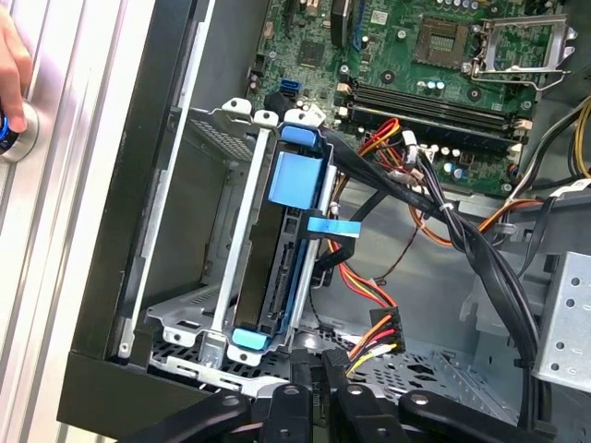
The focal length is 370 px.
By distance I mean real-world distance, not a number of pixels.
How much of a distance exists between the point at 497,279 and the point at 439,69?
0.199 meters

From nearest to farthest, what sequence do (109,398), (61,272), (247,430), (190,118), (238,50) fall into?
(247,430) < (109,398) < (190,118) < (238,50) < (61,272)

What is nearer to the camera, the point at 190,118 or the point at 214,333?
the point at 214,333

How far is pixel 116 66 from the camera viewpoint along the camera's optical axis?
0.369 metres

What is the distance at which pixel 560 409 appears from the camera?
0.194 m

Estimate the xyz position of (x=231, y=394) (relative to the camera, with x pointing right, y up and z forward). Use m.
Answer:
(-0.018, -0.050, 0.109)

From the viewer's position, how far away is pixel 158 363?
17.9 centimetres

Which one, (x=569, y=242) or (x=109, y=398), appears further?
(x=569, y=242)

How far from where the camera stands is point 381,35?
324mm

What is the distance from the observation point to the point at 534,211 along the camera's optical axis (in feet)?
0.870

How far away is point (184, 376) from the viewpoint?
177mm

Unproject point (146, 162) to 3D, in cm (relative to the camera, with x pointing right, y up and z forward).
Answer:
(-7.1, 3.0, 17.7)

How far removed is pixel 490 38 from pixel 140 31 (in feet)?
1.081

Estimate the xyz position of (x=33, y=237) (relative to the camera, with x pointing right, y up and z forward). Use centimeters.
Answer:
(-26.7, -1.2, 37.3)

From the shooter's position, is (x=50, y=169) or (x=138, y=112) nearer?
(x=138, y=112)

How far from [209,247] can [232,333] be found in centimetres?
16.7

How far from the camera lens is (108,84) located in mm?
369

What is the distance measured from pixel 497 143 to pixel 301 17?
0.202 meters

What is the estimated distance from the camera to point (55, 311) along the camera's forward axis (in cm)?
36.8

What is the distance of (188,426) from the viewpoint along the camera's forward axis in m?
0.093

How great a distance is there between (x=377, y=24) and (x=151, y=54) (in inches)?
8.94

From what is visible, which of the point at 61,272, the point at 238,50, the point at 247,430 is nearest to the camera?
the point at 247,430

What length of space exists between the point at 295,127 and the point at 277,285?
0.264 ft
